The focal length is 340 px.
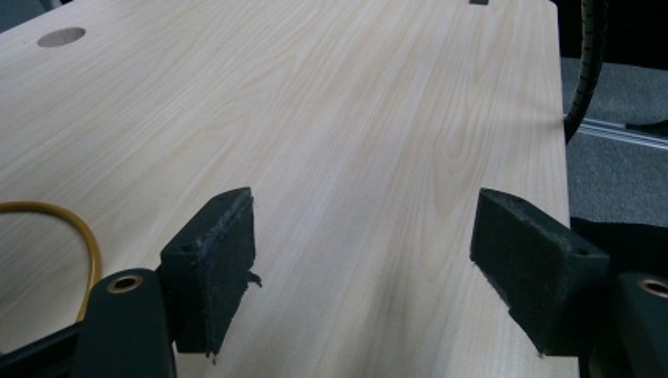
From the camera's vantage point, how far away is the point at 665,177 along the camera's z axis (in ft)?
3.62

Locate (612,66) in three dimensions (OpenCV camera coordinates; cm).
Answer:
(127.0, -56.0, 155.1)

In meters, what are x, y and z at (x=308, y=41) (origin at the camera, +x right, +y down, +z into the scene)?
(-0.027, -0.154, 0.355)

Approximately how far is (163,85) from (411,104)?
0.22 meters

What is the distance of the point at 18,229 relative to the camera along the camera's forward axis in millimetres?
207

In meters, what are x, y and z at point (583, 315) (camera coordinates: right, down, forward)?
(0.052, 0.026, 0.070)

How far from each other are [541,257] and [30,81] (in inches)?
17.13

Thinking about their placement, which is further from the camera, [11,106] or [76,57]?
[76,57]

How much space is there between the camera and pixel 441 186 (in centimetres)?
21.8

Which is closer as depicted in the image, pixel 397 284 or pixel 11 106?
pixel 397 284

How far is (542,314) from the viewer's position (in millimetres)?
74

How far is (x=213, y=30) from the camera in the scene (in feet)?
1.25

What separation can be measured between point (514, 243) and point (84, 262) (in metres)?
0.21

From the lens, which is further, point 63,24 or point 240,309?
point 63,24

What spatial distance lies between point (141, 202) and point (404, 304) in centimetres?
17.4

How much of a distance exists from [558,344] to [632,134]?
62.55 inches

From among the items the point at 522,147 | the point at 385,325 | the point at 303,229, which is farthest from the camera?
the point at 522,147

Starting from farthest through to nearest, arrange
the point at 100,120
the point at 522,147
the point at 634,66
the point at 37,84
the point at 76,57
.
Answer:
the point at 634,66 → the point at 76,57 → the point at 37,84 → the point at 100,120 → the point at 522,147

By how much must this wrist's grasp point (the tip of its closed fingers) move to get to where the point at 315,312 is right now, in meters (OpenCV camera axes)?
(-0.019, 0.053, 0.054)

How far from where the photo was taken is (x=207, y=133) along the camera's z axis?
26.3 cm

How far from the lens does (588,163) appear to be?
116.1 centimetres

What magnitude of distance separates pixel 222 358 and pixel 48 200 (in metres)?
0.17

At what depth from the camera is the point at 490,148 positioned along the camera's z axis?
0.785 ft

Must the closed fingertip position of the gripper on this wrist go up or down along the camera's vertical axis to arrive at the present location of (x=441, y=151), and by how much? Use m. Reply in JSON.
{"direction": "up", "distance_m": 0.034}

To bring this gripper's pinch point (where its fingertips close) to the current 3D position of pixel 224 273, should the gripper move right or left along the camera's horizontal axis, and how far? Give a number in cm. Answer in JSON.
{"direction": "left", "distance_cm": 3.6}

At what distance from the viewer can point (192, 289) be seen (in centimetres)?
7.0

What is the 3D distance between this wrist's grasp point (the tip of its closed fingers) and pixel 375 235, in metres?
0.09
